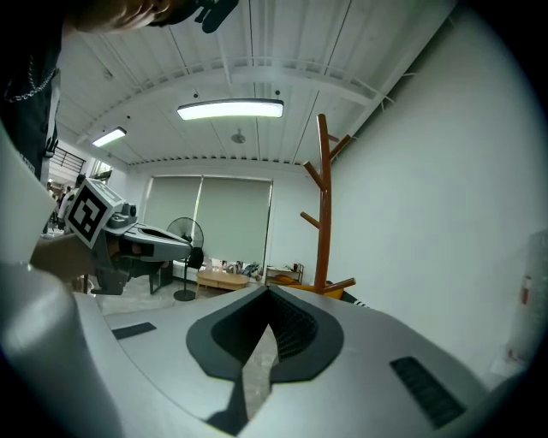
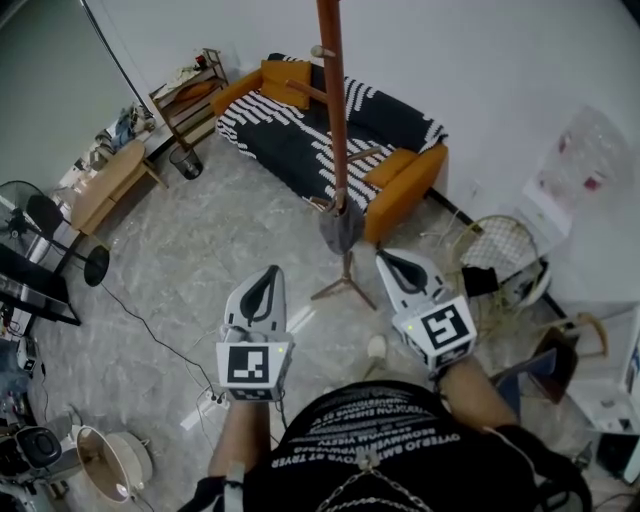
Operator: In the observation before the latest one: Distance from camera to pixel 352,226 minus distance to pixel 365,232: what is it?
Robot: 0.8 feet
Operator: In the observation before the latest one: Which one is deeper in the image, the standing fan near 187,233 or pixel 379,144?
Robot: the standing fan near 187,233
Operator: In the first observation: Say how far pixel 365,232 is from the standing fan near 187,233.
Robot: 8.6 feet
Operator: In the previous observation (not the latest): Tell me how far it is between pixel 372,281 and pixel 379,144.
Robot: 4.8 feet
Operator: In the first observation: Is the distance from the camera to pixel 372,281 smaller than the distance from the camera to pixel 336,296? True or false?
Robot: true
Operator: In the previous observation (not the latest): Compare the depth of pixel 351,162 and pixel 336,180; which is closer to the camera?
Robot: pixel 351,162
